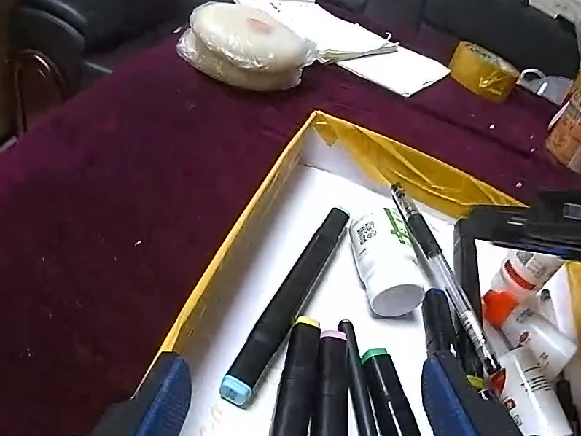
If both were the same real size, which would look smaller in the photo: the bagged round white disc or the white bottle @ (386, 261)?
The bagged round white disc.
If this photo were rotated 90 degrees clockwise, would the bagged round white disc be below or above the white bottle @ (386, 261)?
Above.
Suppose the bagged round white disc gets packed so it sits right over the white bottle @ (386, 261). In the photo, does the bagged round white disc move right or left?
Right.
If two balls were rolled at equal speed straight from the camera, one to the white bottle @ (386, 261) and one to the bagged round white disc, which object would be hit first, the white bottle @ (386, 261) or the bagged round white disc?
The white bottle.
